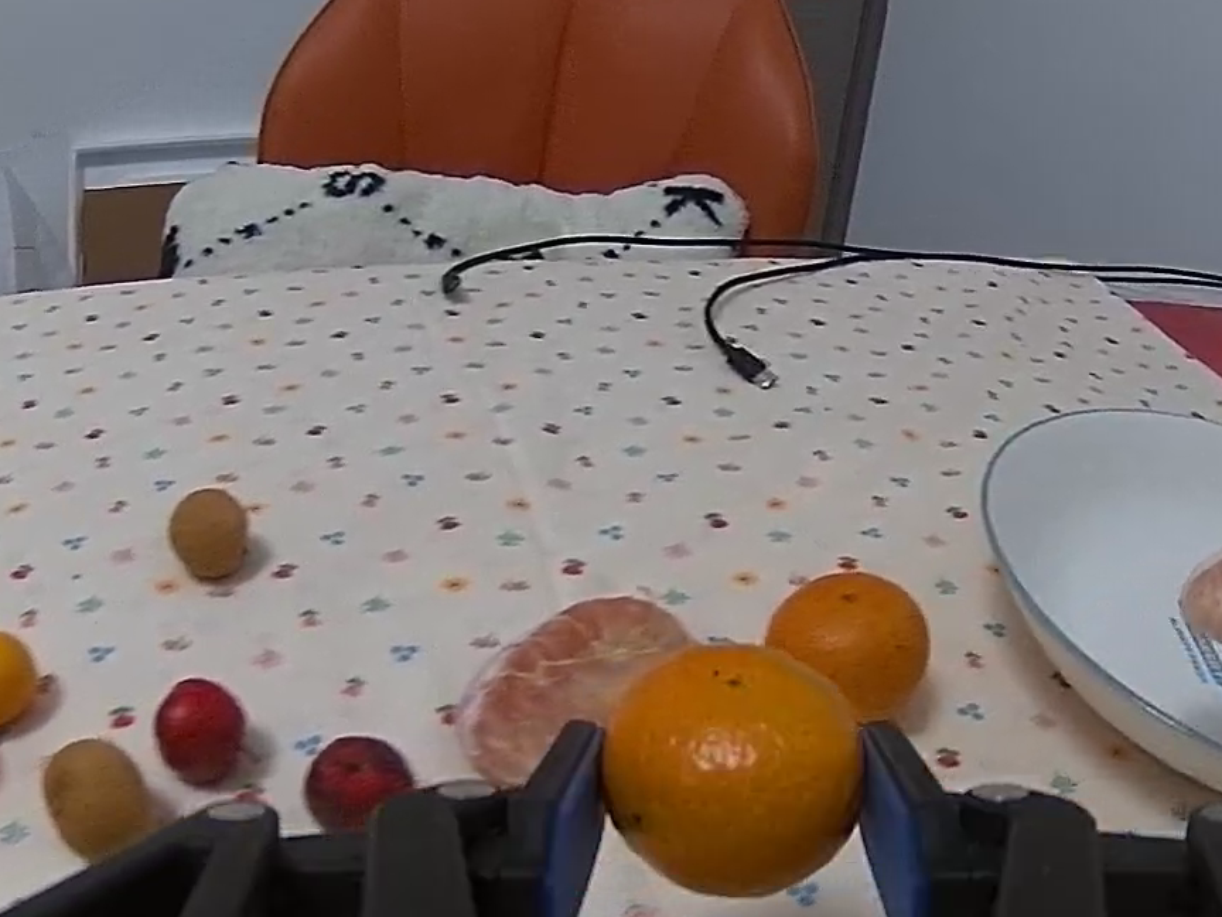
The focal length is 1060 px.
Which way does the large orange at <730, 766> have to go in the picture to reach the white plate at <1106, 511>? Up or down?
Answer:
up
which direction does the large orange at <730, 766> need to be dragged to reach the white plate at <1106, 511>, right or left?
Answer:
right
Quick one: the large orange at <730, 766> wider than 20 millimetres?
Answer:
yes
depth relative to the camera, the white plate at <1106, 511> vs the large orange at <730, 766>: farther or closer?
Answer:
farther
